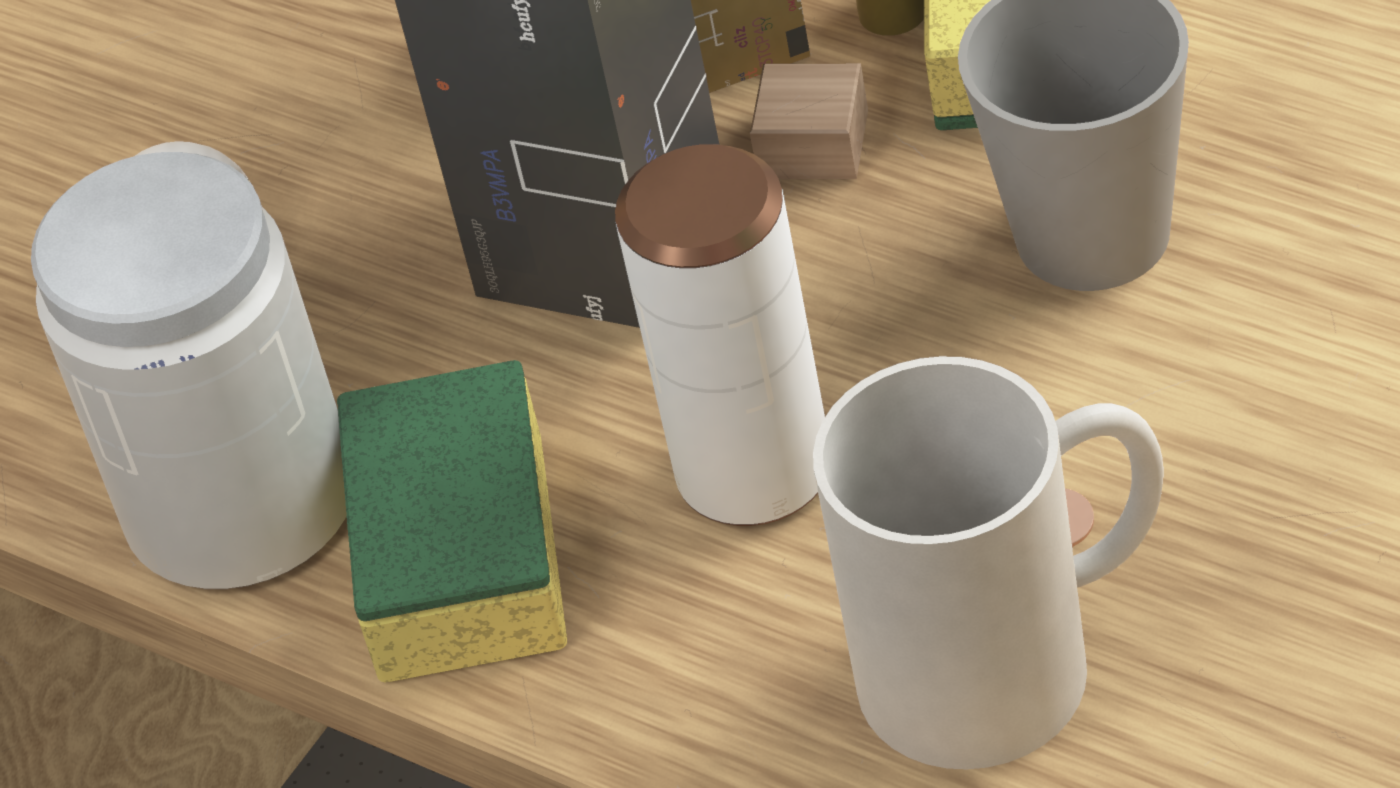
### the camera and the mug at pixel (985, 595) more than 200 centimeters apart?
(a) No
(b) Yes
a

### Let me know the depth of the block at pixel (810, 120).
(a) 268 centimeters
(b) 145 centimeters
(c) 43 centimeters
(d) 79 centimeters
b

### I want to know how far pixel (401, 585) is from the camera.
(a) 286 centimeters
(b) 194 centimeters
(c) 132 centimeters
(d) 89 centimeters
c

